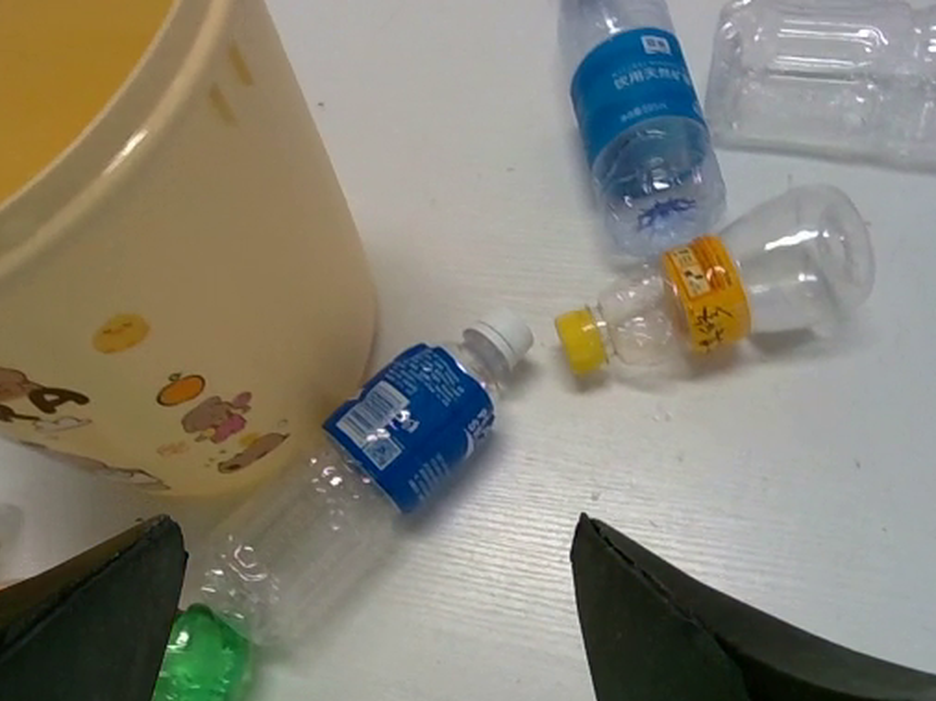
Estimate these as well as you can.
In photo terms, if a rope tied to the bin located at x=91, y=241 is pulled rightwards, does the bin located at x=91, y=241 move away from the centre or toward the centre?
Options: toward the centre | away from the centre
toward the centre
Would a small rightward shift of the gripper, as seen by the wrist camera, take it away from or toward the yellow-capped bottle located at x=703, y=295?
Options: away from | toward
toward
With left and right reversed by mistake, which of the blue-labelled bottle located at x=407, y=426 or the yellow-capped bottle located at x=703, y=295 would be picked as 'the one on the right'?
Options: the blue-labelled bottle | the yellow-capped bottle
the blue-labelled bottle
